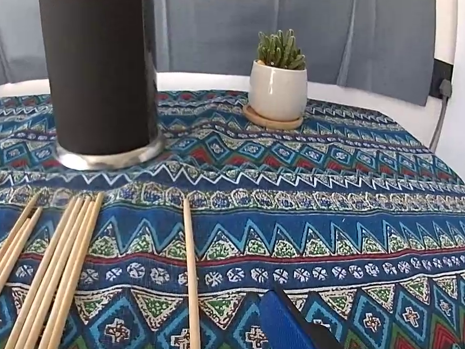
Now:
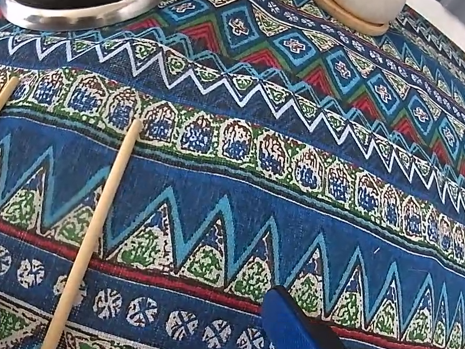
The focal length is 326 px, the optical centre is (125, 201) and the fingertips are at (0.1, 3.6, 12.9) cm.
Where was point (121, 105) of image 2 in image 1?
[173, 195]
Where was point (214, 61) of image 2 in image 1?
[212, 168]
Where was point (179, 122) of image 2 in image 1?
[207, 197]
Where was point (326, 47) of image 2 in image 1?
[269, 144]
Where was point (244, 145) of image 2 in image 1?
[246, 198]
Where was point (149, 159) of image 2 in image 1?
[200, 215]
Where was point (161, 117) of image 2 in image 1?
[197, 197]
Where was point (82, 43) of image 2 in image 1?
[133, 172]
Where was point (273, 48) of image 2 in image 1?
[240, 154]
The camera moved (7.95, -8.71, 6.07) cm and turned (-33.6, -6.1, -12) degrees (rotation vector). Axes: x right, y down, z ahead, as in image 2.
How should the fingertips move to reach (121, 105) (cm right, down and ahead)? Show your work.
Match in image 1: (173, 195)
Lens distortion: small
With the camera's turn undone = (173, 195) rotated by (33.6, 6.1, 12) degrees = (248, -7)
Parallax in x = 248 - 121 = 127 px
Pixels from centre = 248 - 125 = 123 px
Depth = (focal length * move right - pixels from centre * move ahead) / parallax = (326 * 7.95 - 123 * 6.07) / 127 = (2591.7 - 746.61) / 127 = 1845.09 / 127 = 14.5 cm
Right of the camera = (x - centre x) * depth / focal length = (121 - 125) * 14.5 / 326 = -0.2 cm
Down from the camera = (y - centre y) * depth / focal length = (105 - 201) * 14.5 / 326 = -4.3 cm
From the fingertips = (right, down, depth) - fingertips = (-0.2, -4.3, 14.5) - (0.1, 3.6, 12.9) = (-0.3, -7.9, 1.6) cm
Between the fingers? no
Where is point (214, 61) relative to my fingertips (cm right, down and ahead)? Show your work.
Match in image 1: (212, 168)
Lens distortion: too large to triangulate
Depth ≈ 15.9 cm
Right of the camera ≈ 4.8 cm
Down from the camera ≈ -7.5 cm
From the fingertips = (right, down, depth) - fingertips = (4.8, -7.5, 15.9) - (0.1, 3.6, 12.9) = (4.7, -11.1, 3.0) cm
Between the fingers? no
